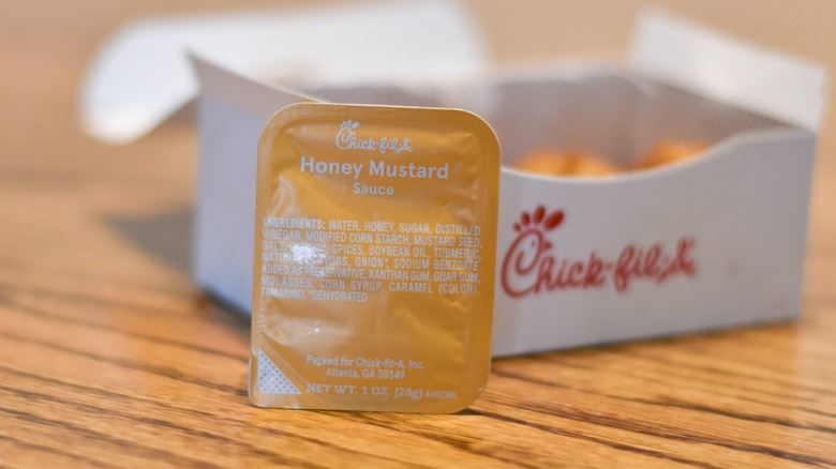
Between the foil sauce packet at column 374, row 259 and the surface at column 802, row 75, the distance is 147 mm.
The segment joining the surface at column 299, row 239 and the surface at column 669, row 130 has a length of 171 mm.
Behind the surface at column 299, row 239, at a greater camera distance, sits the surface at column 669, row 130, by 132 mm.
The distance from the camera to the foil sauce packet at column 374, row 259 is 370 mm.
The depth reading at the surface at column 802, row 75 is 446 mm.
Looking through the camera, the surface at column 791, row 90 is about 448 mm away.
